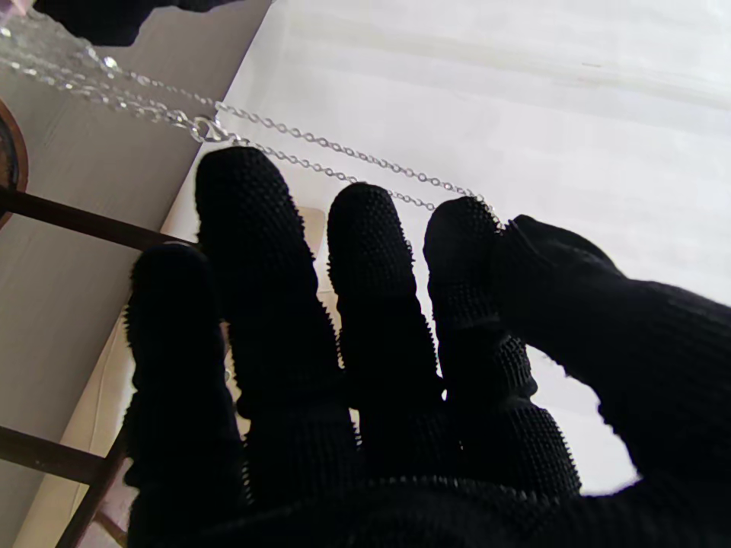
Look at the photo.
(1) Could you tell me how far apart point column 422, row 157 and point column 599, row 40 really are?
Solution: 11.1 inches.
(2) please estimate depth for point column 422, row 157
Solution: 19.3 inches.
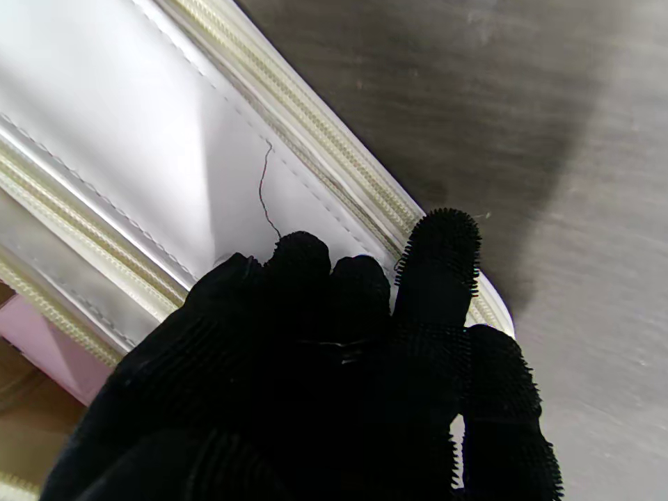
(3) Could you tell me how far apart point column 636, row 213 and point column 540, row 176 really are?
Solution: 0.9 inches.
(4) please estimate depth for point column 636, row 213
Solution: 3.9 inches.
